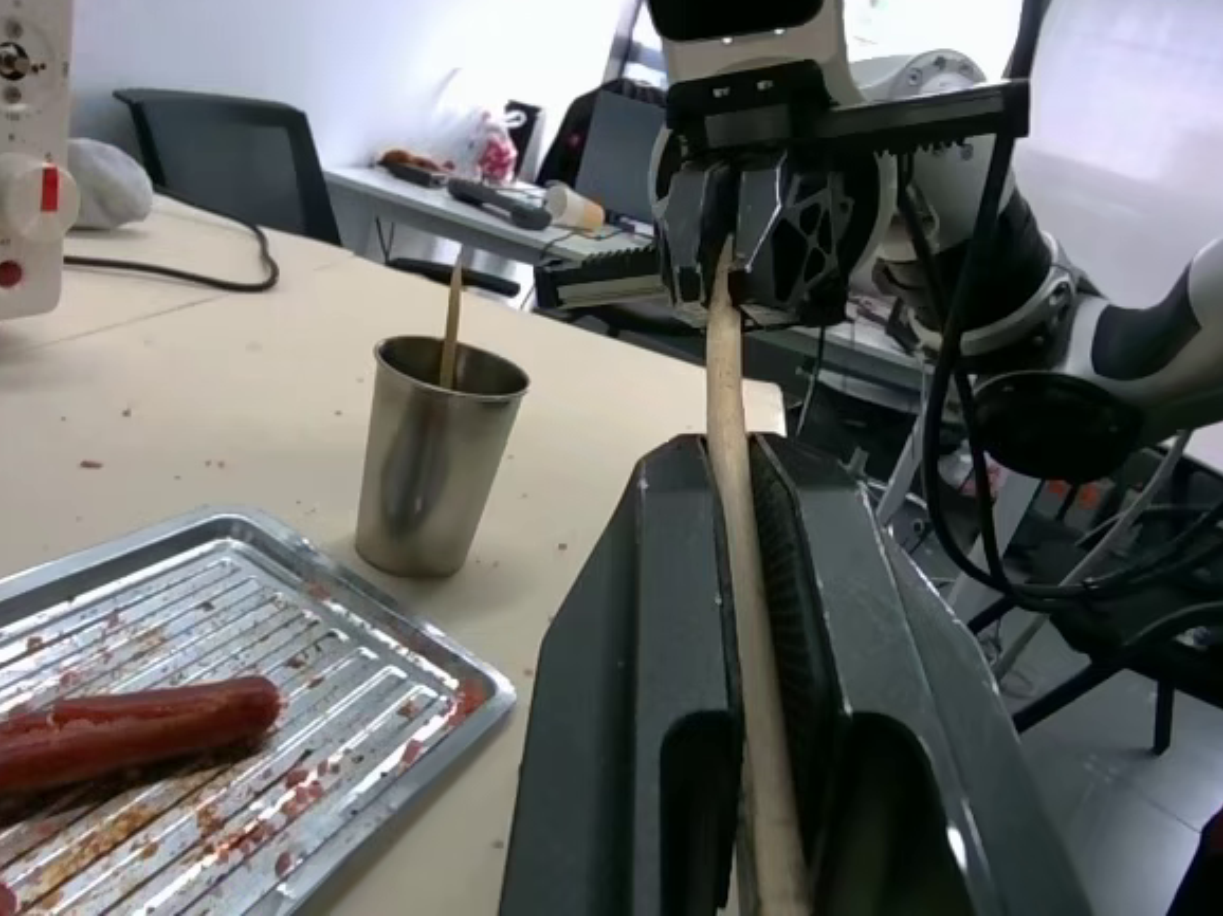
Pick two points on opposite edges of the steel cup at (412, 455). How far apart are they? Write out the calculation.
True size: about 5.3 cm
Edges: (366, 450), (499, 465)
Size in pixels = sqrt((499 - 366)^2 + (465 - 450)^2) = 134 px
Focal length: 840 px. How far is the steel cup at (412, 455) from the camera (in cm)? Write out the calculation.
Distance from the camera = focal length * true size / size in pixels = 840 * 5.3 / 134 = 33.2 cm
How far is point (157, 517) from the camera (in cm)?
33.0
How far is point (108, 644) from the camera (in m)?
0.25
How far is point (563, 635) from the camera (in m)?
0.07
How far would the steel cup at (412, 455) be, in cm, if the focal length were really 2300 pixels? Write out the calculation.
Distance from the camera = focal length * true size / size in pixels = 2300 * 5.3 / 134 = 91.0 cm
